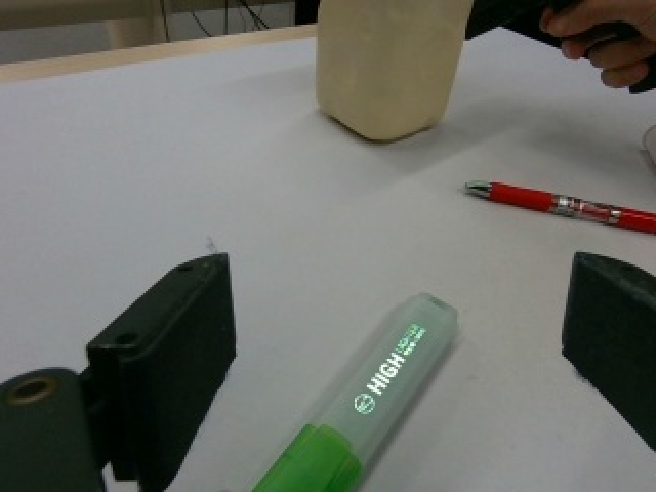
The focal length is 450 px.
Prompt: What's the distance to the green highlighter located at (382,396) from the camera position (inches)? Just the number.
Response: 6.6

Prompt: Which one is more in the foreground, pixel (335,257) or pixel (398,181)?
Response: pixel (335,257)

Prompt: At what distance from the camera does pixel (642,329) appear (inches)? Just the number.
Response: 2.9

Prompt: Report the depth value at pixel (277,437). (in inches) Just the number.
Response: 6.5

Prompt: Tell me the distance from the camera to pixel (66,304). (in inches) Just the number.
Response: 8.1

